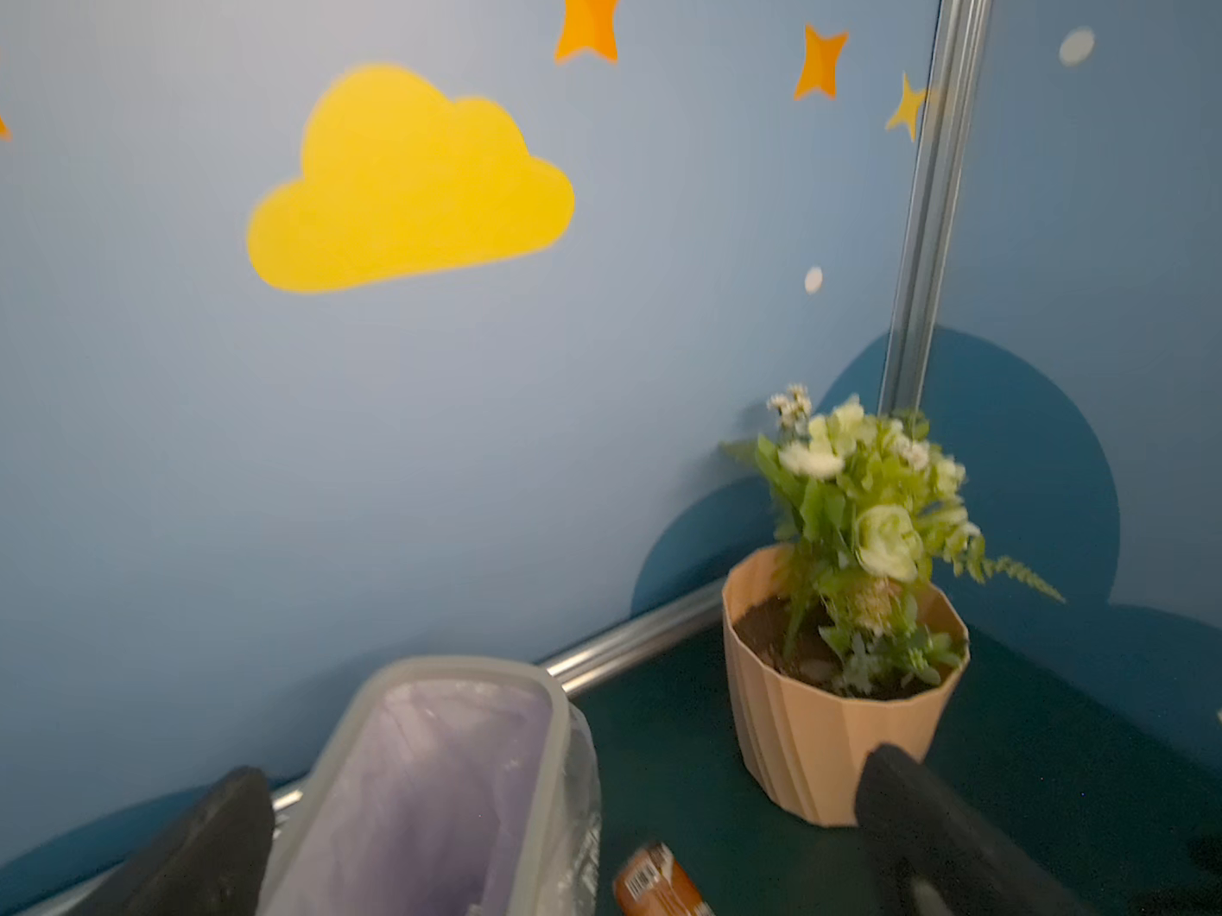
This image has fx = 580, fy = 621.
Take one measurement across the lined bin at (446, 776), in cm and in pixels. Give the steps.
Actual span ≈ 16.1 cm
Edges: (305, 786), (600, 786)
Span in pixels = 600 - 305 = 295 px
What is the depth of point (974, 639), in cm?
70.6
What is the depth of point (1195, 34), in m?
0.443
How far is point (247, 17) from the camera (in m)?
0.332
